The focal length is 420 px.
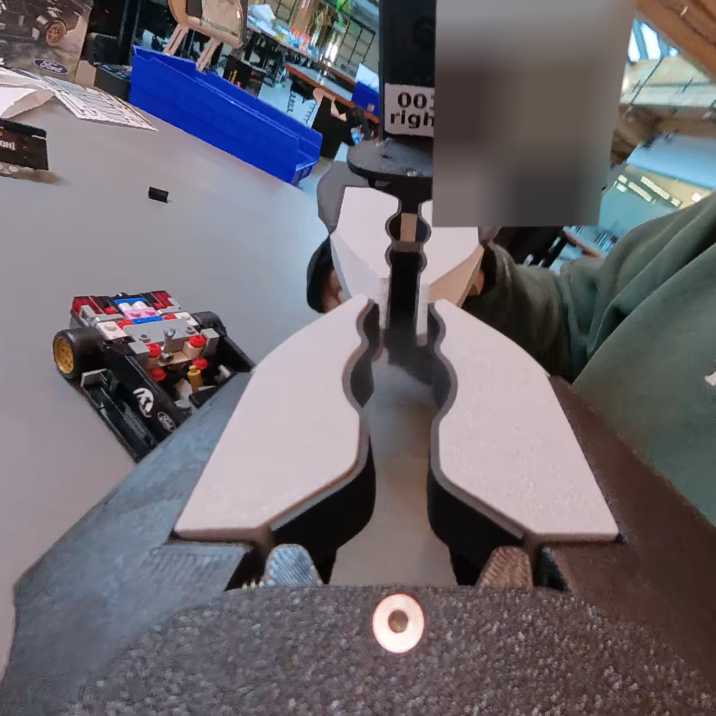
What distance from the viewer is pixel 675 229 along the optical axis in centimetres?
28.2

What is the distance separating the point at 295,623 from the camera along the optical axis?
0.052m

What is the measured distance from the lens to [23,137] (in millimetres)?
339

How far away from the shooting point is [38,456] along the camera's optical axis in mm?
191

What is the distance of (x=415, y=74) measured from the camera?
0.202 meters

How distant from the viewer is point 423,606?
5.2 centimetres

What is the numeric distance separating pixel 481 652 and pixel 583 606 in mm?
14

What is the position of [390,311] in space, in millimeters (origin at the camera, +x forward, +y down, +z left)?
(148, -18, -14)

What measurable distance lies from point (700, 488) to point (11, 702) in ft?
0.815

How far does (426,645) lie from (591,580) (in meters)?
0.025

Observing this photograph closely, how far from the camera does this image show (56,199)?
1.126ft

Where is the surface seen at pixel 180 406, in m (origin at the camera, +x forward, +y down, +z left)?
(0.203, 0.020, 0.077)

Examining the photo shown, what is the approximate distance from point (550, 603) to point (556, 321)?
0.325 meters

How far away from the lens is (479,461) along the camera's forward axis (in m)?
0.073

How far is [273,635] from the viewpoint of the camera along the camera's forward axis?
5.1cm

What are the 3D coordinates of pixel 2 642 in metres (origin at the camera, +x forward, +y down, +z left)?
(0.145, 0.083, 0.103)
